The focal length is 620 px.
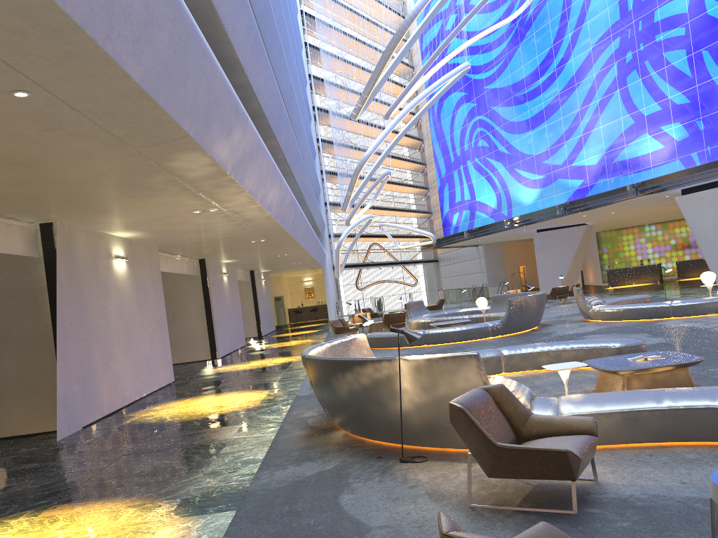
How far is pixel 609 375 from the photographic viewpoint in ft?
25.0

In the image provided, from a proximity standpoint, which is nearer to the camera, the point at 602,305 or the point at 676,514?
the point at 676,514

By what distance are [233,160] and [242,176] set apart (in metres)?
0.85

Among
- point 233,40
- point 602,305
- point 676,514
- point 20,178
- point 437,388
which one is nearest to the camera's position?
point 676,514

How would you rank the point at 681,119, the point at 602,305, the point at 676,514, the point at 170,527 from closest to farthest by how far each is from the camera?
the point at 676,514, the point at 170,527, the point at 602,305, the point at 681,119

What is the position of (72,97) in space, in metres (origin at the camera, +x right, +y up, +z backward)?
(-2.24, 1.51, -4.86)

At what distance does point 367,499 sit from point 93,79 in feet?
12.5

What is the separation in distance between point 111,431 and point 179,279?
39.0 ft

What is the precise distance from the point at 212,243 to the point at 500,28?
27.5 m

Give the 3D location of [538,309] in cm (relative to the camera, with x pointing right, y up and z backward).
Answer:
(495, -54, -1710)

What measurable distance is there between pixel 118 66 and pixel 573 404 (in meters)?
4.65

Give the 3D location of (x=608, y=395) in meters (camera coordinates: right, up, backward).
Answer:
(2.30, -0.97, -5.72)

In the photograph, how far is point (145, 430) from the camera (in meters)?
9.34

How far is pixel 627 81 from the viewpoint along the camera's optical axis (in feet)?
91.6

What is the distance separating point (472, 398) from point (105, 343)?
882cm

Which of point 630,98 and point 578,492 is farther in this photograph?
point 630,98

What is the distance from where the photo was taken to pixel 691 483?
4.46m

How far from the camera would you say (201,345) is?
69.0 feet

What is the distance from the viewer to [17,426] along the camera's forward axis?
33.5 ft

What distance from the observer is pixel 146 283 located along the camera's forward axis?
47.2ft

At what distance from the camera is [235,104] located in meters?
7.58

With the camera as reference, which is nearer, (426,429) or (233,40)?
(426,429)

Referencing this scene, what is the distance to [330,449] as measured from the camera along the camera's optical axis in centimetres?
674
